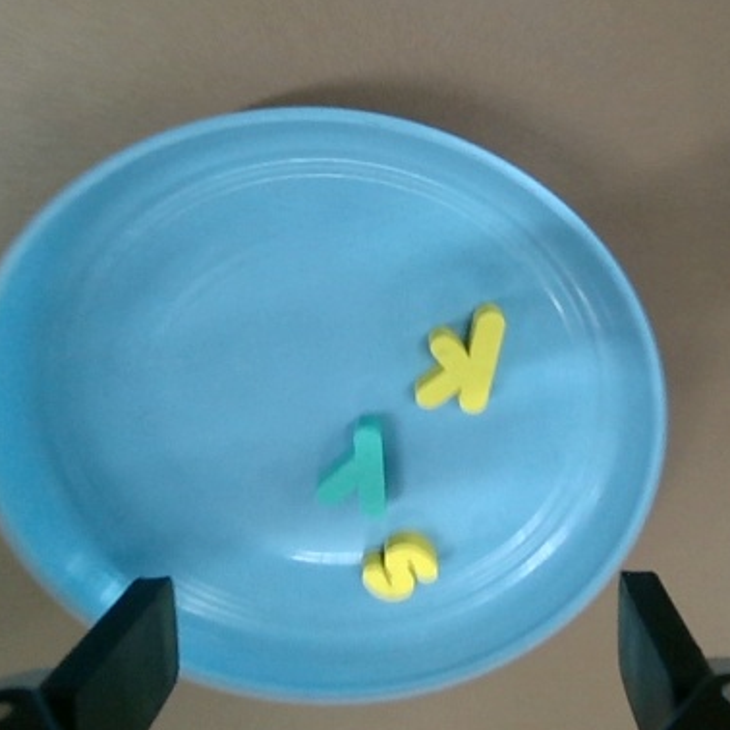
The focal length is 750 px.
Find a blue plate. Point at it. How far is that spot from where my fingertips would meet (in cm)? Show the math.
Where the fingertips would meet: at (401, 588), depth: about 16.4 cm
Blue plate: at (230, 296), depth: about 21.8 cm
Ahead = object depth - fingertip depth = 21.8 - 16.4 = 5.4 cm
Right of the fingertips: about -5.3 cm
Down from the fingertips: about -6.5 cm
Distance = sqrt(ahead^2 + right^2 + down^2) = sqrt(5.4^2 + (-5.3)^2 + (-6.5)^2) = 10.0 cm
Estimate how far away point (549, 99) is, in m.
0.204
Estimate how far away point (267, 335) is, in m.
0.223
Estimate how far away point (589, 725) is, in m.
0.298
